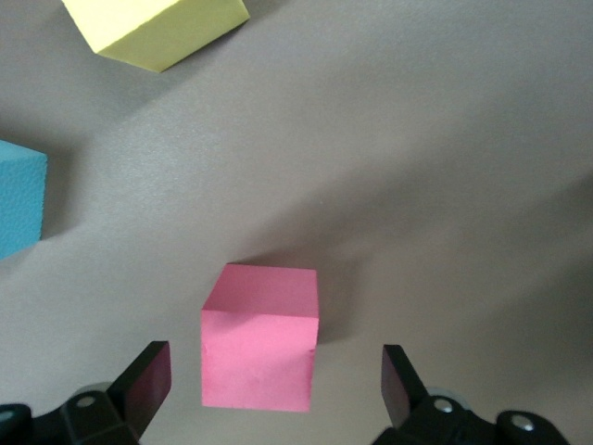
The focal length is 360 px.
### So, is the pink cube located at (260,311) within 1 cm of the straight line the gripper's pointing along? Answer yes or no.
no

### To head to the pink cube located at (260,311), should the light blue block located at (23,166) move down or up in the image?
down

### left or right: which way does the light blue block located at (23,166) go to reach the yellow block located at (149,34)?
right

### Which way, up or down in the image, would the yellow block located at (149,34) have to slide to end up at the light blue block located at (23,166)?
down

